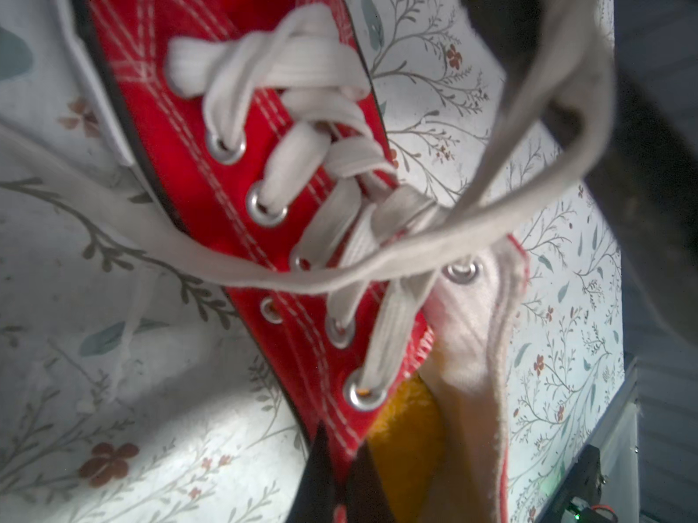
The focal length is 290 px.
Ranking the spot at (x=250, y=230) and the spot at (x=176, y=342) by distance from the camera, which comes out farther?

the spot at (x=176, y=342)

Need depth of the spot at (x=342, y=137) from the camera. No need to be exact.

roughly 8 centimeters

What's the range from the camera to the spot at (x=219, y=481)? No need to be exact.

roughly 11 centimeters

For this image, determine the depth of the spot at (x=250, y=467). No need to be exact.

roughly 12 centimeters

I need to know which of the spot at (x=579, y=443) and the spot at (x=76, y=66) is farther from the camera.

the spot at (x=579, y=443)

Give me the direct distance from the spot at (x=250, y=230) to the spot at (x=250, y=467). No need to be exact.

roughly 10 centimeters

